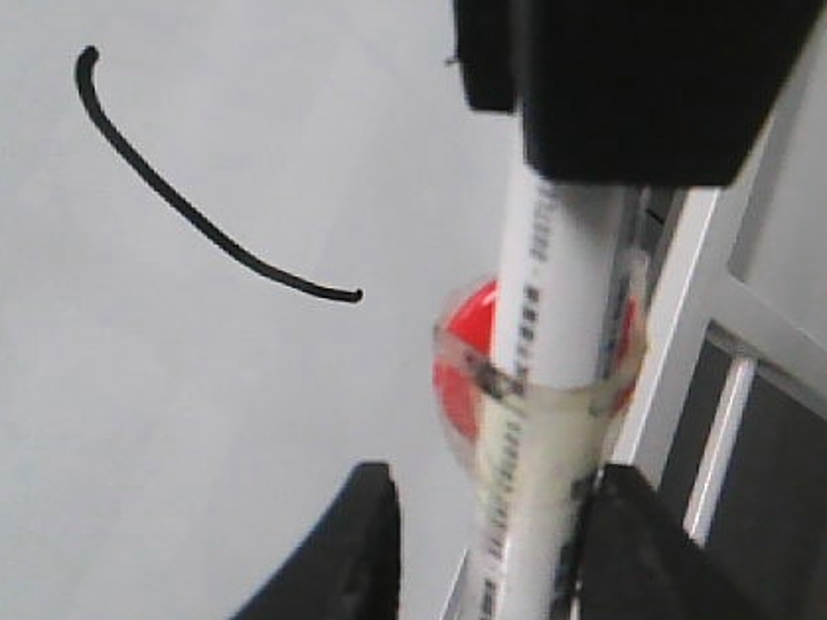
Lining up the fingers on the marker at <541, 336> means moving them 0.2 inches right and 1.1 inches up.
